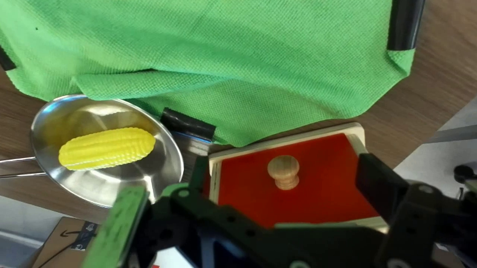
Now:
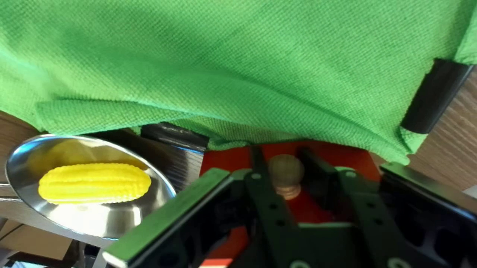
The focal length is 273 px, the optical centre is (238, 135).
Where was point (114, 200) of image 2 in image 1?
[123, 159]
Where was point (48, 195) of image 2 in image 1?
[66, 161]
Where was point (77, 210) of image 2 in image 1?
[94, 184]
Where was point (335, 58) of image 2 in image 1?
out of view
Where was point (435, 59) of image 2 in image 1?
out of view
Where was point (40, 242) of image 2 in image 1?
out of view
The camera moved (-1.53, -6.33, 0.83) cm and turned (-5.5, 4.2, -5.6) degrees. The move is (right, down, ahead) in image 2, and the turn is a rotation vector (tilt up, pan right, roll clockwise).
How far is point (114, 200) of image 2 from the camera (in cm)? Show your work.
In image 1: (123, 159)
Lens distortion: small
Corrected for the turn = (123, 159) rotated by (5.5, -4.2, 5.6) degrees = (98, 120)
Shift in y = 120 - 200 = -80 px
Pixels from centre = 120 - 135 = -15 px
Depth = (focal length × move down - pixels from centre × move ahead) / shift = (273 × (-6.33) - (-15) × 0.83) / (-80) = (-1728.09 - (-12.45)) / (-80) = -1715.64 / (-80) = 21.4 cm
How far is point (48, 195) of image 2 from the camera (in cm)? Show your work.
In image 1: (66, 161)
Lens distortion: small
Corrected for the turn = (66, 161) rotated by (5.5, -4.2, 5.6) degrees = (36, 117)
Shift in y = 117 - 195 = -78 px
Pixels from centre = 117 - 135 = -18 px
Depth = (focal length × move down - pixels from centre × move ahead) / shift = (273 × (-6.33) - (-18) × 0.83) / (-78) = (-1728.09 - (-14.94)) / (-78) = -1713.15 / (-78) = 22.0 cm
